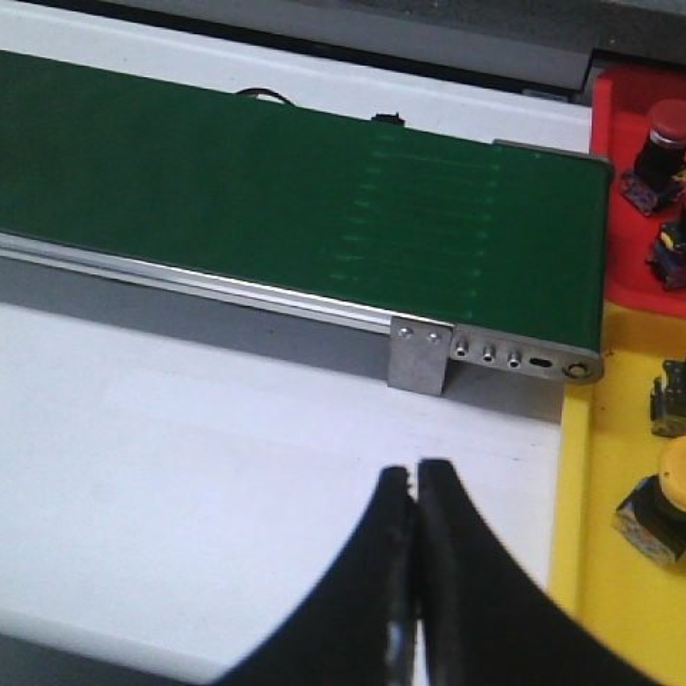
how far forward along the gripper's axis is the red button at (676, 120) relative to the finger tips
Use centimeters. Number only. 39.0
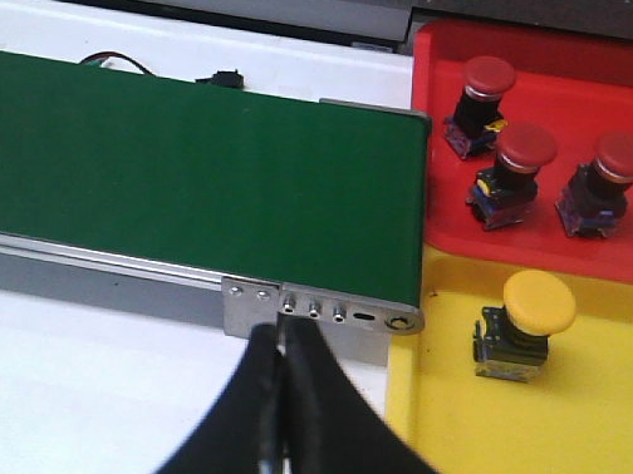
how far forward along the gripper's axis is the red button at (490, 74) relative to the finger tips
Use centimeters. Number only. 34.9
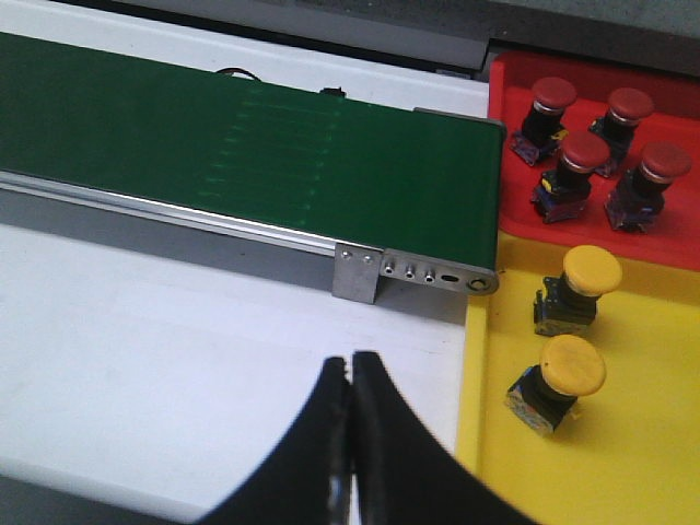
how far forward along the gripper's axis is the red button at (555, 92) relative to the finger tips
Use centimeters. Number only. 38.8
